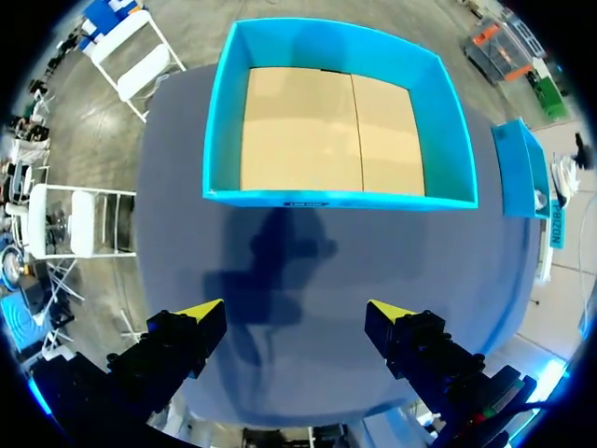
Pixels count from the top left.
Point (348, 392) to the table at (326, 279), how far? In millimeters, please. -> 339 millimeters.
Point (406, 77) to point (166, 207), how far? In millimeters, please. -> 559 millimeters.
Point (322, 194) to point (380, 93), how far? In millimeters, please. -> 321 millimeters.
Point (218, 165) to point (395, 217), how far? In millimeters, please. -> 311 millimeters.
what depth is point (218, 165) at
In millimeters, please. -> 202 millimeters.
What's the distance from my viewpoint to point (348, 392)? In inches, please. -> 14.3 inches.
